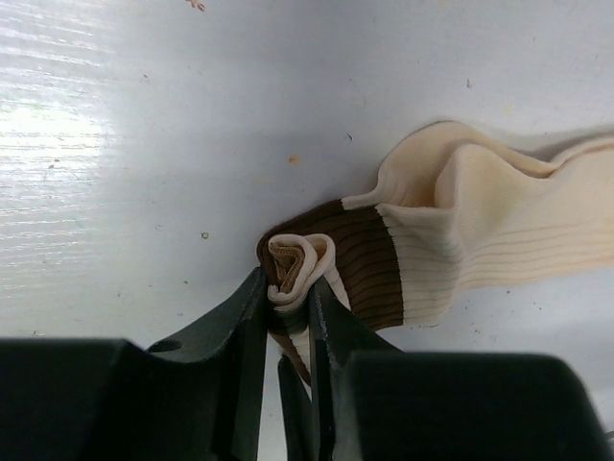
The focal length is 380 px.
In this image, the depth of the small roll near <297, 259> is roughly 14.1 cm.
Seen from the camera, of the spot at <522, 350> and the cream sock near <489, 230> the further one is the spot at <522, 350>.
The difference in camera distance, the spot at <427, 169> minus the spot at <94, 43>, is 4.9 cm.
Measured from the camera, the farther of the spot at <105, 61> and the spot at <467, 116> is the spot at <467, 116>.
The camera is separated from the spot at <429, 88> by 13.5 cm.
